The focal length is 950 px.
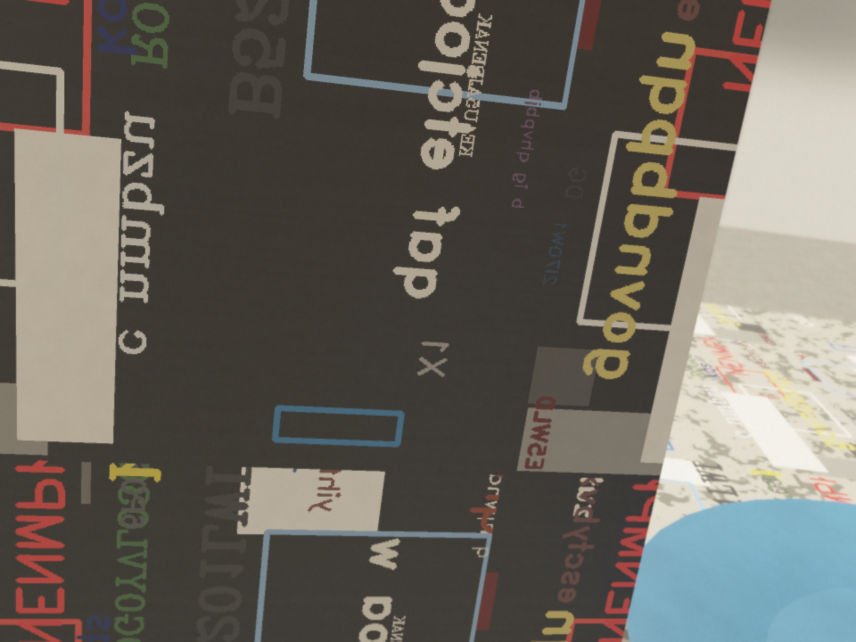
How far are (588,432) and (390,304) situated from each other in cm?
7.0

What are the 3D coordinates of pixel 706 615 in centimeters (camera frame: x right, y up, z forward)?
(10.9, -11.5, 36.9)

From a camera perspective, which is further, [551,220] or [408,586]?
[408,586]

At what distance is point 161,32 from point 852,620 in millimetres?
350

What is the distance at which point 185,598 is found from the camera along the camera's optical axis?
10.37 inches

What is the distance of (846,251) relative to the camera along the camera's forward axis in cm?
468.0

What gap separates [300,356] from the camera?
24.5 cm

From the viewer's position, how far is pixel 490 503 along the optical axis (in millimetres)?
271

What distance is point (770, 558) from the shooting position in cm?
41.8

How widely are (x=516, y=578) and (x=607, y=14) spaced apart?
0.525ft

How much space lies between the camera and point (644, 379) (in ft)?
0.87

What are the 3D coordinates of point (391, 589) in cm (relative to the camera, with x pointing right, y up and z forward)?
(-1.0, -7.8, 27.5)

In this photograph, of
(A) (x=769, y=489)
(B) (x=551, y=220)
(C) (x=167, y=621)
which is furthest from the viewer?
(A) (x=769, y=489)

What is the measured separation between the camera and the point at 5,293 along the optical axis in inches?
8.93

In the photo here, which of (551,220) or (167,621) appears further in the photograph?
(167,621)

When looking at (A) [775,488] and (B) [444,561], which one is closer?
(B) [444,561]

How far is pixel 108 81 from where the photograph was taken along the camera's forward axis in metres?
0.21

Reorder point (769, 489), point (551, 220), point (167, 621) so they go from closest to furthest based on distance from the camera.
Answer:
point (551, 220)
point (167, 621)
point (769, 489)

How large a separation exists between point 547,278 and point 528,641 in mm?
116

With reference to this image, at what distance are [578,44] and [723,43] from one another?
0.124 ft

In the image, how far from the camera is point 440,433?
26.0 centimetres

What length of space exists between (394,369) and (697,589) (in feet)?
0.66

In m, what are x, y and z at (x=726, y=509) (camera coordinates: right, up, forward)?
(0.140, -0.088, 0.445)
